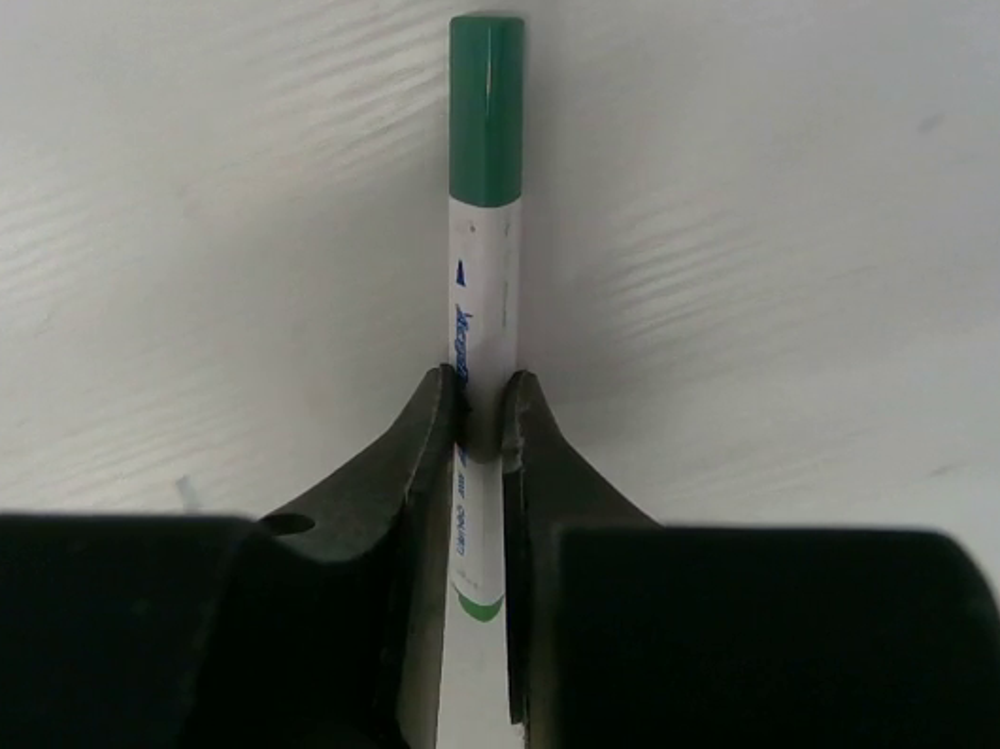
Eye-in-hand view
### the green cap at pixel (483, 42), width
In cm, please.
Around 1.2 cm, I'd say.

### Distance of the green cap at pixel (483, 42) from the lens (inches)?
About 4.5 in from the camera.

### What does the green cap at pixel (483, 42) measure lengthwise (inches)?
It comes to about 1.2 in.

